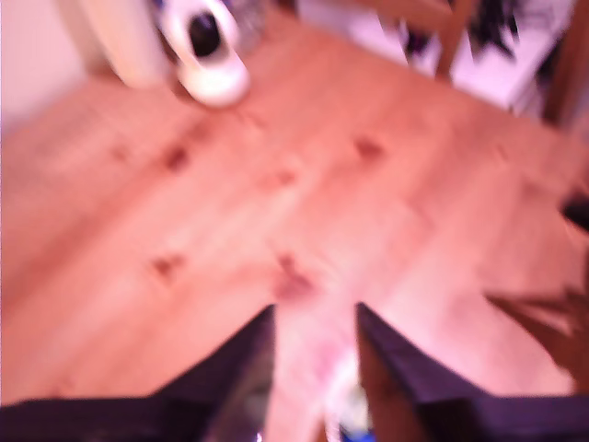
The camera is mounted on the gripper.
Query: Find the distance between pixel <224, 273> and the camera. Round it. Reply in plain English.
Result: 16 in or so.
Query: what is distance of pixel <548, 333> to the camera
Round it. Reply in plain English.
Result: That's 15 in.
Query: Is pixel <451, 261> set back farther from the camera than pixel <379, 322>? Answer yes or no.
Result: yes
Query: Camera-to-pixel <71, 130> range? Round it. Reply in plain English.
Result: That's 21 in.
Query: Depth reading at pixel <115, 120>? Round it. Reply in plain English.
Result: The camera is 21 in from pixel <115, 120>.
